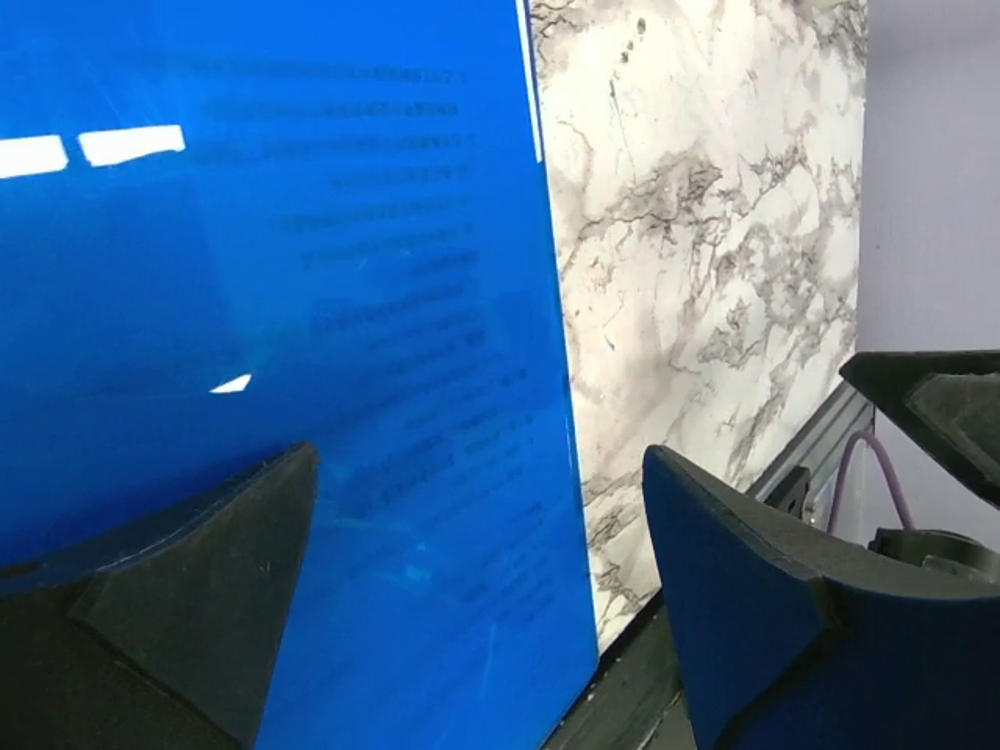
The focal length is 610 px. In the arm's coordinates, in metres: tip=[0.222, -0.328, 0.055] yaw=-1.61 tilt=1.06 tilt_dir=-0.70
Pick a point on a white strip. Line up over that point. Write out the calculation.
White strip: at (39, 155)
Going straight down, the gripper lands at: (375, 436)
Offset right in the image ≈ -0.076 m
Offset up in the image ≈ 0.065 m
Image right, in the arm's axes = (cos(yaw), sin(yaw)) = (cos(-1.61), sin(-1.61)) = (-0.039, -0.999)
Image up, in the arm's axes = (-sin(yaw), cos(yaw)) = (0.999, -0.039)
Move = offset right · image right + offset up · image up = -0.076 · (-0.039, -0.999) + 0.065 · (0.999, -0.039) = (0.068, 0.073) m
Target = tip + move = (0.222, -0.328) + (0.068, 0.073) = (0.290, -0.255) m
Distance to move = √(0.068² + 0.073²) = 0.100 m
Lined up already (within 0.02 m)? 0.100 ≥ 0.02, so no
